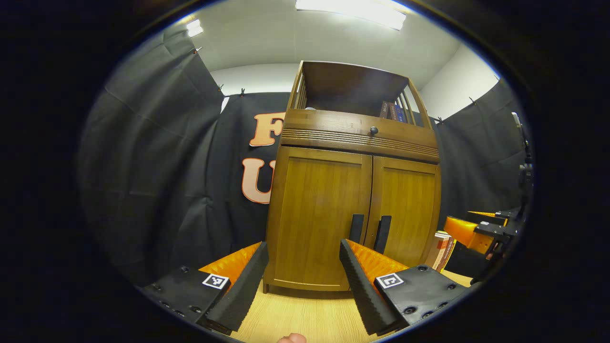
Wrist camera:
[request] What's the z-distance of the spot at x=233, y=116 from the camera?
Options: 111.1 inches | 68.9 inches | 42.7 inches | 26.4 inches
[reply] 42.7 inches
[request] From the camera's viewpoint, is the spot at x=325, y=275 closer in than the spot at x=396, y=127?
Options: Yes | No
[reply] Yes
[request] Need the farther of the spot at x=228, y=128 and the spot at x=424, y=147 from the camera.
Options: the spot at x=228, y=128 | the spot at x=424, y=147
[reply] the spot at x=228, y=128
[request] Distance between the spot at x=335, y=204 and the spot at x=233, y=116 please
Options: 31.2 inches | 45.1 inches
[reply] 45.1 inches
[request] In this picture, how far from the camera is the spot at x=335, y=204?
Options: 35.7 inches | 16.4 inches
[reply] 16.4 inches
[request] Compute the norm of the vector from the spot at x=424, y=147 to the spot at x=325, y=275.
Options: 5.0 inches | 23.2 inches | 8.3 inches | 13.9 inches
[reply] 23.2 inches
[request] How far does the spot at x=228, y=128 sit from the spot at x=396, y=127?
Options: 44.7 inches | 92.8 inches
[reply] 44.7 inches
